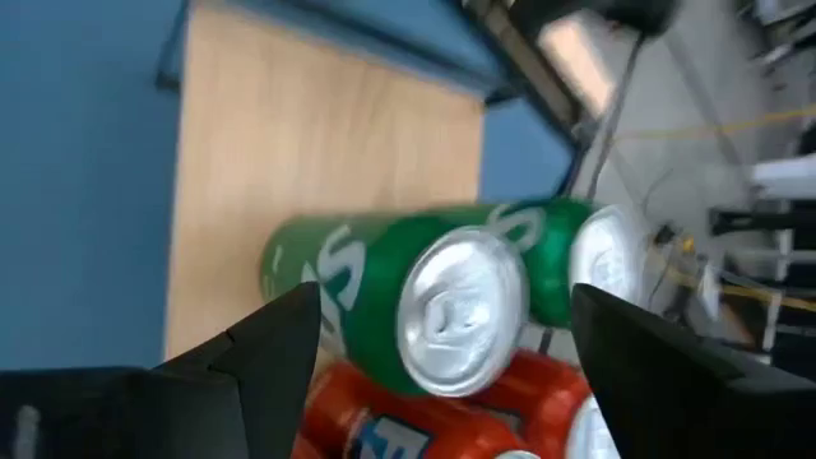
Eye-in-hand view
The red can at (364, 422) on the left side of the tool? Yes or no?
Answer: yes
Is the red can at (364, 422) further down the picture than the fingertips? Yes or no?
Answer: yes
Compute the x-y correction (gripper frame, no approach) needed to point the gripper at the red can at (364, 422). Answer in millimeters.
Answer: 32 left and 90 down
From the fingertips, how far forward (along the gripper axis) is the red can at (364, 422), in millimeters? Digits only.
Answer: 47
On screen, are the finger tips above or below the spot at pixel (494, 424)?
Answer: above
